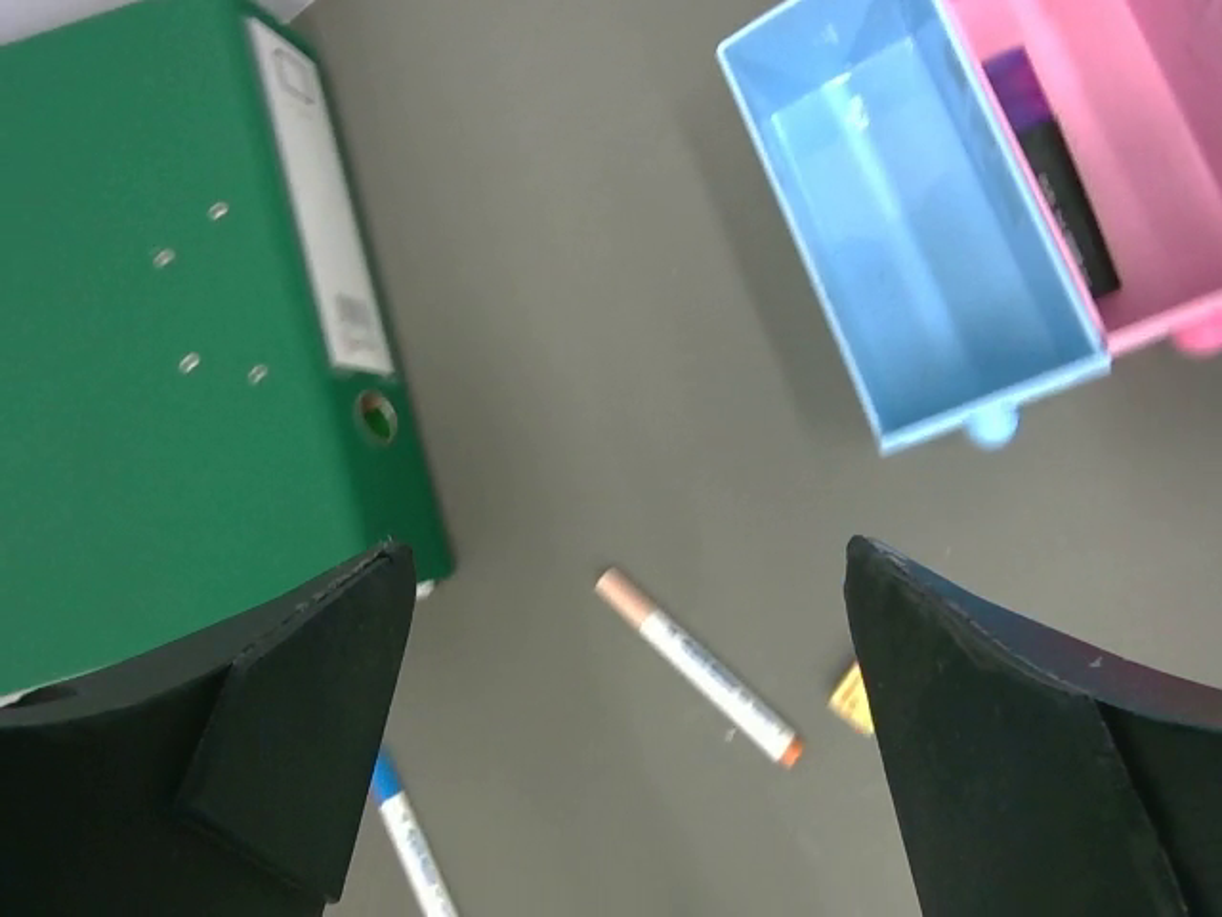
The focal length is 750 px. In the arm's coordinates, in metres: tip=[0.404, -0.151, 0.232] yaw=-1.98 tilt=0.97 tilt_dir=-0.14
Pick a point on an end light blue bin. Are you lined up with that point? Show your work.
End light blue bin: at (957, 306)
Spot straight below the gripper: (793, 522)
Offset right in the picture: about 0.071 m
Offset up in the picture: about 0.092 m
Picture right, in the arm's axes = (cos(yaw), sin(yaw)) = (cos(-1.98), sin(-1.98)) = (-0.398, -0.917)
Picture up, in the arm's axes = (-sin(yaw), cos(yaw)) = (0.917, -0.398)
Move = offset right * picture right + offset up * picture up = 0.071 * (-0.398, -0.917) + 0.092 * (0.917, -0.398) = (0.056, -0.102) m
Target = tip + move = (0.404, -0.151) + (0.056, -0.102) = (0.460, -0.253) m
Distance to move = sqrt(0.056^2 + (-0.102)^2) = 0.116 m
Lined up (within 0.02 m)? 0.116 >= 0.02, so no
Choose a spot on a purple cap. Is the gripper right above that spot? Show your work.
Purple cap: at (1012, 75)
Spot straight below the gripper: (793, 522)
Offset right in the picture: about 0.094 m
Offset up in the picture: about 0.179 m
Picture right, in the arm's axes = (cos(yaw), sin(yaw)) = (cos(-1.98), sin(-1.98)) = (-0.398, -0.917)
Picture up, in the arm's axes = (-sin(yaw), cos(yaw)) = (0.917, -0.398)
Move = offset right * picture right + offset up * picture up = 0.094 * (-0.398, -0.917) + 0.179 * (0.917, -0.398) = (0.127, -0.157) m
Target = tip + move = (0.404, -0.151) + (0.127, -0.157) = (0.531, -0.308) m
Distance to move = sqrt(0.127^2 + (-0.157)^2) = 0.202 m
Lined up (within 0.02 m)? 0.202 >= 0.02, so no
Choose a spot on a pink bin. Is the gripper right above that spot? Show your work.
Pink bin: at (1131, 67)
Spot straight below the gripper: (793, 522)
Offset right in the picture: about 0.137 m
Offset up in the picture: about 0.180 m
Picture right, in the arm's axes = (cos(yaw), sin(yaw)) = (cos(-1.98), sin(-1.98)) = (-0.398, -0.917)
Picture up, in the arm's axes = (-sin(yaw), cos(yaw)) = (0.917, -0.398)
Move = offset right * picture right + offset up * picture up = 0.137 * (-0.398, -0.917) + 0.180 * (0.917, -0.398) = (0.111, -0.197) m
Target = tip + move = (0.404, -0.151) + (0.111, -0.197) = (0.515, -0.348) m
Distance to move = sqrt(0.111^2 + (-0.197)^2) = 0.226 m
Lined up (within 0.02 m)? 0.226 >= 0.02, so no
